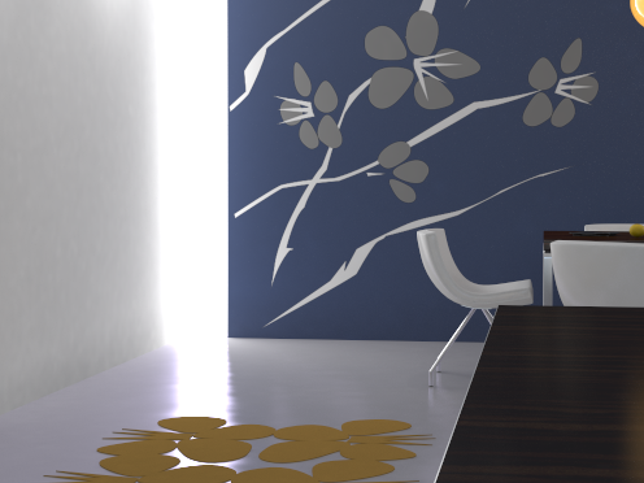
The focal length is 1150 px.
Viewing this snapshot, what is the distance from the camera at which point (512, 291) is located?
5828 millimetres

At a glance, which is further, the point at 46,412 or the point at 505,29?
the point at 505,29

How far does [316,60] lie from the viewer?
7.71 meters

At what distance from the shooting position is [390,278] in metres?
7.69

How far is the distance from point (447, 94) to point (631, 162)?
4.23 ft

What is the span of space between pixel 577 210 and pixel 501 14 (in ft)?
4.53

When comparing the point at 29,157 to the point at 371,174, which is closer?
the point at 29,157

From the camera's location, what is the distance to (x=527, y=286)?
6200mm

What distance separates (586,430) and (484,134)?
6.76 meters

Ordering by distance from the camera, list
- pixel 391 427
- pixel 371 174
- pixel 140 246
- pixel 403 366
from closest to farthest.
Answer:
pixel 391 427, pixel 403 366, pixel 140 246, pixel 371 174

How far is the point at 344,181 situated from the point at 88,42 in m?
2.12

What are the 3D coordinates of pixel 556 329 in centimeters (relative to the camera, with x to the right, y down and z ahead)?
(31, 11, 149)

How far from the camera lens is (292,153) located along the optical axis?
7.77m

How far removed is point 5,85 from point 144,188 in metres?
1.89

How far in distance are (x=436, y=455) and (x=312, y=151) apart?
11.9 feet

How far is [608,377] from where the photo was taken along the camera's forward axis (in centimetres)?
111

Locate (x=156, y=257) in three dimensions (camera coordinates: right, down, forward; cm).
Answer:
(-104, 10, 739)

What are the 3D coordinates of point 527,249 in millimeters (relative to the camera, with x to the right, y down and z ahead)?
(1354, 56, 7504)

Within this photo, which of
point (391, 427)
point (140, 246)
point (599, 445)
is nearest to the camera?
point (599, 445)

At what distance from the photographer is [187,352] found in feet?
23.8

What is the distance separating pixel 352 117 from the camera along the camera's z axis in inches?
302

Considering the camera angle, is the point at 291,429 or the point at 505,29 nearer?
the point at 291,429

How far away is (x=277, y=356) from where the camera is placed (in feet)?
23.1
